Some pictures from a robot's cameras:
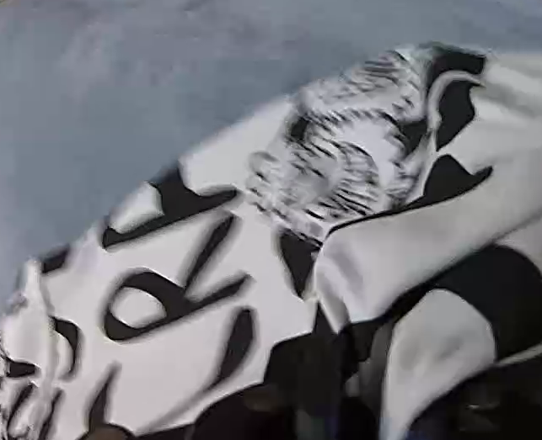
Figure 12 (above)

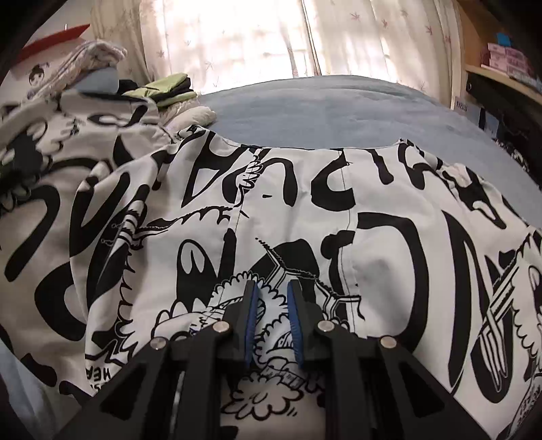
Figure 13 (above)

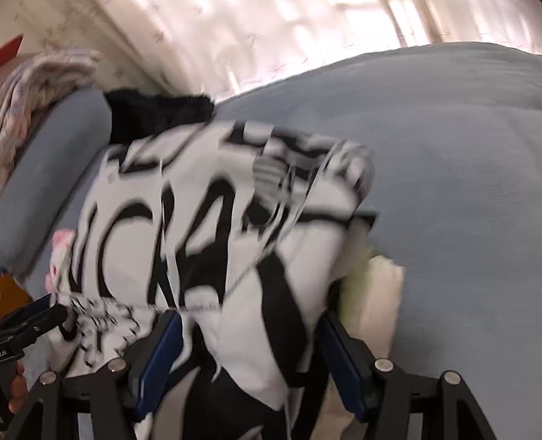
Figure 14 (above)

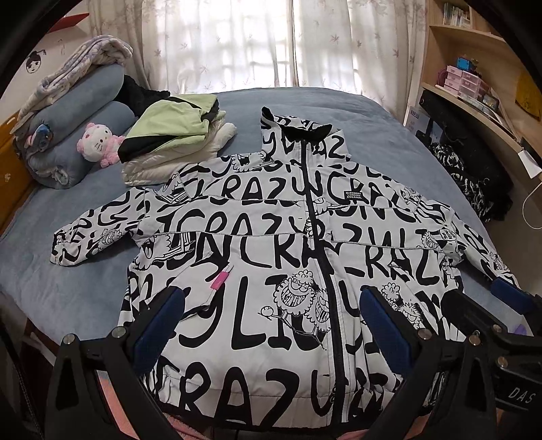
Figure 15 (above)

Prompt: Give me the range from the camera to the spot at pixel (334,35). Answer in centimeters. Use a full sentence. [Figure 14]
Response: The range from the camera to the spot at pixel (334,35) is 66.5 cm.

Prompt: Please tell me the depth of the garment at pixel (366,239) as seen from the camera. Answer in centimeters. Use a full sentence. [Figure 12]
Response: Judging by eye, the garment at pixel (366,239) is 10.8 cm from the camera.

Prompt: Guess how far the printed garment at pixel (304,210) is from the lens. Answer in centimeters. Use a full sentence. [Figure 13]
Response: The distance from the camera to the printed garment at pixel (304,210) is 13.6 cm.

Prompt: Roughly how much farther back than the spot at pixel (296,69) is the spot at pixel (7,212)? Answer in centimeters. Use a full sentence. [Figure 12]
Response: How much farther the spot at pixel (7,212) is than the spot at pixel (296,69) from the camera: 17.0 cm.

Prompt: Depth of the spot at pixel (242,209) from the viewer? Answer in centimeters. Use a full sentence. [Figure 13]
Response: Judging by eye, the spot at pixel (242,209) is 14.4 cm from the camera.

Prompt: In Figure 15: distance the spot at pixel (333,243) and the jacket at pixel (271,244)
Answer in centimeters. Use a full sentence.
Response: The distance separating the spot at pixel (333,243) and the jacket at pixel (271,244) is roughly 11.0 cm.

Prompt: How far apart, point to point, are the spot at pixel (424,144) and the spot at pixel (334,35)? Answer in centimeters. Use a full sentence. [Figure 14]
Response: As the crow flies, the spot at pixel (424,144) to the spot at pixel (334,35) is 61.5 cm.

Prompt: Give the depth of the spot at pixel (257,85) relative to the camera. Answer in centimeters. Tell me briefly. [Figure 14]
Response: The spot at pixel (257,85) sits 88.0 cm from the camera.

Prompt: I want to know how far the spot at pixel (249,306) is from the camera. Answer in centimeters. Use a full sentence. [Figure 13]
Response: The camera's distance to the spot at pixel (249,306) comes out to 9.0 cm.

